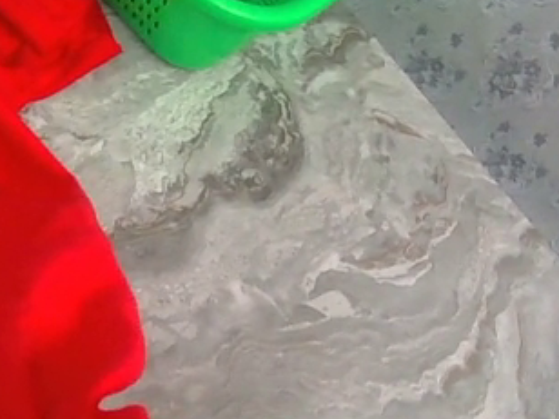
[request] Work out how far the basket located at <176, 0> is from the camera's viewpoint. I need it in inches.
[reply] About 17 in.
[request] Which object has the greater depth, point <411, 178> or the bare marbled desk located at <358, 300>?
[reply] Point <411, 178>.
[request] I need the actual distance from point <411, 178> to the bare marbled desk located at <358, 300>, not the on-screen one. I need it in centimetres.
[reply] About 13 cm.
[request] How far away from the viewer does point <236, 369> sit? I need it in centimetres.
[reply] About 42 cm.
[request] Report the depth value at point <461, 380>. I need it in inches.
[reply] About 20 in.
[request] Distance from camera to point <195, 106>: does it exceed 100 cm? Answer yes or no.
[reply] No.
